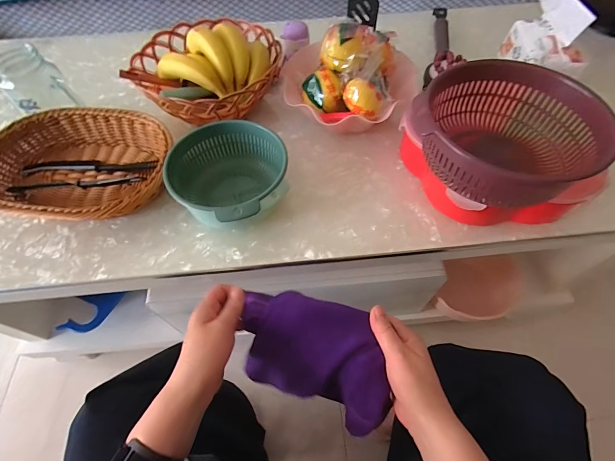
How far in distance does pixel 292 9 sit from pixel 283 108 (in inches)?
41.24

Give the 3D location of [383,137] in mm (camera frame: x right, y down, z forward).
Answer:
(132, -160, 567)

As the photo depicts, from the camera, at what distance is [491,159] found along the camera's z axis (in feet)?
1.514

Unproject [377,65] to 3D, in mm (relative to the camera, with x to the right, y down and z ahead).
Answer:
(102, -238, 481)

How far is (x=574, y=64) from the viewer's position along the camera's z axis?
0.556 m

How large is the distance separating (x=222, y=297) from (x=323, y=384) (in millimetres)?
152

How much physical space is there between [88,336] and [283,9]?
1420mm

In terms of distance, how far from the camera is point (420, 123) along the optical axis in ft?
1.232

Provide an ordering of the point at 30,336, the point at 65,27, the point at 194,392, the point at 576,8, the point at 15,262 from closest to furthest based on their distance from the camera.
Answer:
the point at 194,392 → the point at 15,262 → the point at 576,8 → the point at 30,336 → the point at 65,27

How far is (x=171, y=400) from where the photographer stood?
292 mm

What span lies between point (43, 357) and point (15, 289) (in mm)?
494

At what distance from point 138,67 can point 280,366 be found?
53.2 centimetres

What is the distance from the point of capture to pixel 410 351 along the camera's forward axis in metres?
0.319

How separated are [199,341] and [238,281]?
195mm

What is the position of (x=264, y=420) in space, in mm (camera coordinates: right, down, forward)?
(-140, 622, 1031)

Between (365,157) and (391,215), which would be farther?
(365,157)

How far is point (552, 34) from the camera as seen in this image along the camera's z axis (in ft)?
1.866

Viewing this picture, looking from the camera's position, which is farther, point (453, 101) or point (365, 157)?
point (365, 157)

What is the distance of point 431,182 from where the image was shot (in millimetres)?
500

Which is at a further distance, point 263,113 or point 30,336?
point 30,336

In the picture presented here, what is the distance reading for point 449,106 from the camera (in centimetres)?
46.3

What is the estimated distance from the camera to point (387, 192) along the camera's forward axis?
503 millimetres

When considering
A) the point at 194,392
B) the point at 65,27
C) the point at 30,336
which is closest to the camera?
the point at 194,392
